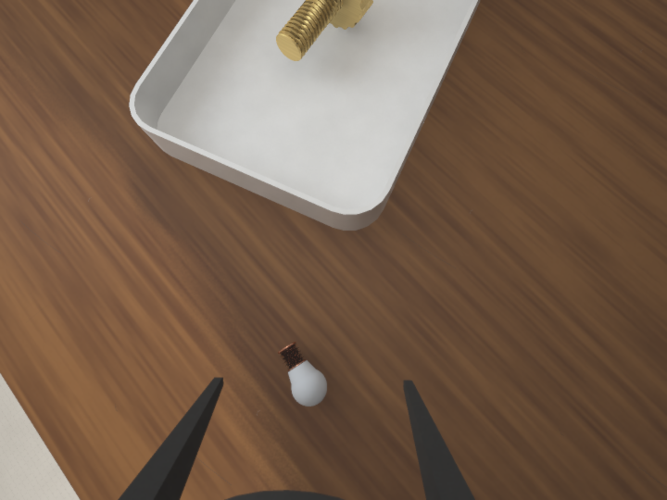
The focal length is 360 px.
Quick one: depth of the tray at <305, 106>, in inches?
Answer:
Roughly 9.5 inches from the viewpoint.
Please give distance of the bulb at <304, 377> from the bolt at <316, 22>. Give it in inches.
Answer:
Roughly 8.4 inches.
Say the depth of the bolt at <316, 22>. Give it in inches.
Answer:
About 8.8 inches.
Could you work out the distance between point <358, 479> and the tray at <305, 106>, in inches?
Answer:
Around 9.0 inches.
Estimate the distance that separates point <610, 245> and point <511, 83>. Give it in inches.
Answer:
Somewhere around 4.9 inches.
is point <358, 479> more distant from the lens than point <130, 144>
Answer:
no
